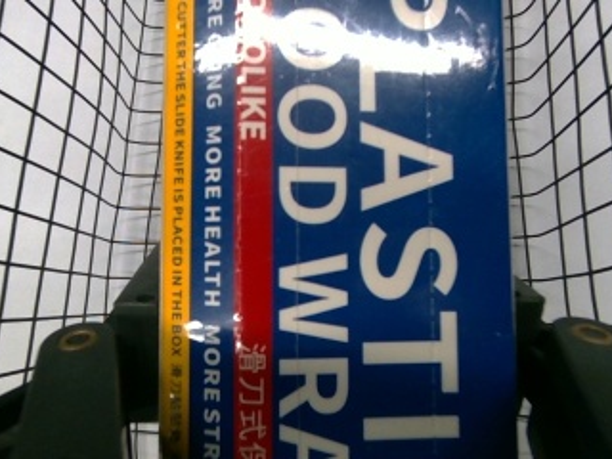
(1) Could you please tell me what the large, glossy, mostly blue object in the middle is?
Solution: A box of plastic food wrap
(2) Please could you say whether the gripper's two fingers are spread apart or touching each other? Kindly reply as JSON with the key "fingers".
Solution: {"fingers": "spread apart"}
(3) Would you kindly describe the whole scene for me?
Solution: A glossy package with large white lettering and coloured stripes fills the middle of the view. Black wire mesh stands on both sides against a pale background, and two dark gripper fingers reach in from the lower left and lower right.
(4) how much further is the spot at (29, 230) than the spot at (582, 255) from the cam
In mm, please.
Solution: 24
